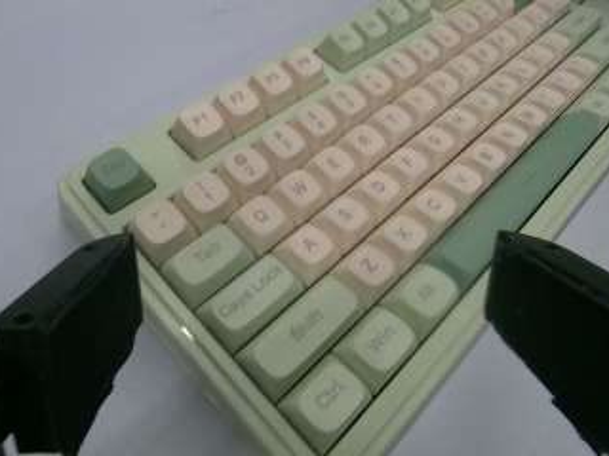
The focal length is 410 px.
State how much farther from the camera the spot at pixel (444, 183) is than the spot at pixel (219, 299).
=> Looks like 38 mm.
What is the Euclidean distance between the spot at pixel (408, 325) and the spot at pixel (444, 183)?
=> My estimate is 61 mm.
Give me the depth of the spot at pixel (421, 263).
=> 147 mm.
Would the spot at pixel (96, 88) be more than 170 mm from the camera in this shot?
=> yes
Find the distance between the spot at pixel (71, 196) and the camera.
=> The camera is 141 mm from the spot at pixel (71, 196).
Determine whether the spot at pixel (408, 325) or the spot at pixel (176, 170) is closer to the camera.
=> It looks like the spot at pixel (408, 325) is nearer.
